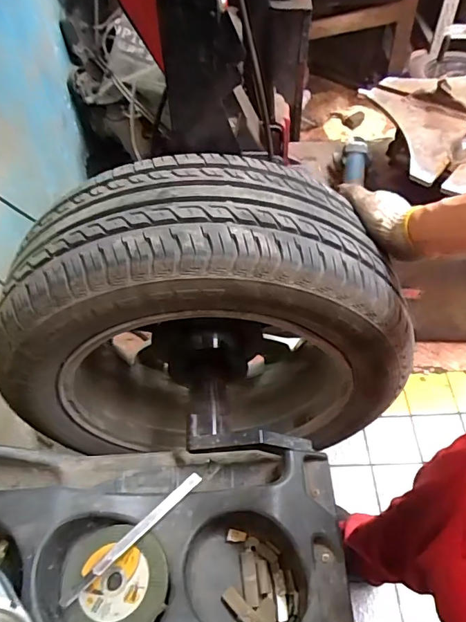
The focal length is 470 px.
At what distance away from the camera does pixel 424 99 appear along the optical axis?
1.287 m

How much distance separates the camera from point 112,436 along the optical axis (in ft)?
2.621

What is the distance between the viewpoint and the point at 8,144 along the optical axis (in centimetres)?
161.0

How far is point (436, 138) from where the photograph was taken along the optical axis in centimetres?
119.4

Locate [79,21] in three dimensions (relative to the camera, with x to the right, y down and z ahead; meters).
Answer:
(-0.660, -1.245, 2.104)

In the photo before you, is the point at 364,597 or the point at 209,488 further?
the point at 364,597

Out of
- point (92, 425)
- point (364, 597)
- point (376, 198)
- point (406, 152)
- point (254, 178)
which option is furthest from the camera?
point (406, 152)

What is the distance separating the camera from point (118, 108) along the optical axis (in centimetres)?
200.7

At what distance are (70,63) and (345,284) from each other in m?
2.080

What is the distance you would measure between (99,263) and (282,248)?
0.636 feet

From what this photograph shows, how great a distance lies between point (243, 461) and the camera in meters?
0.519

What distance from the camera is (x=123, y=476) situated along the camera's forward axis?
0.505 m

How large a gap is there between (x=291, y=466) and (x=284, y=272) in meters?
0.201

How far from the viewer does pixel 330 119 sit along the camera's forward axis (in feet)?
8.198

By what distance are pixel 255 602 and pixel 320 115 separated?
2.541 metres

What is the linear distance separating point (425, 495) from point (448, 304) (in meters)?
1.007

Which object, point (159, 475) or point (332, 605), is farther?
point (159, 475)

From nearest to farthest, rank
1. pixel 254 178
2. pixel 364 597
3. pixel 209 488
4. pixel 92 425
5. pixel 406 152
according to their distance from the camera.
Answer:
1. pixel 209 488
2. pixel 254 178
3. pixel 92 425
4. pixel 364 597
5. pixel 406 152

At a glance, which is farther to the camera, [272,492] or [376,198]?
[376,198]

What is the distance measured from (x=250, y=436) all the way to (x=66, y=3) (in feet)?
7.433

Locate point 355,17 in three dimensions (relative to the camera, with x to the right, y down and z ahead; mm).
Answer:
(625, -1496, 2485)

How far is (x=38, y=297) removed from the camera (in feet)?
1.712

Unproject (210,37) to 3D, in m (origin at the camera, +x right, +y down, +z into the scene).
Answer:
(-0.043, -0.517, 0.923)
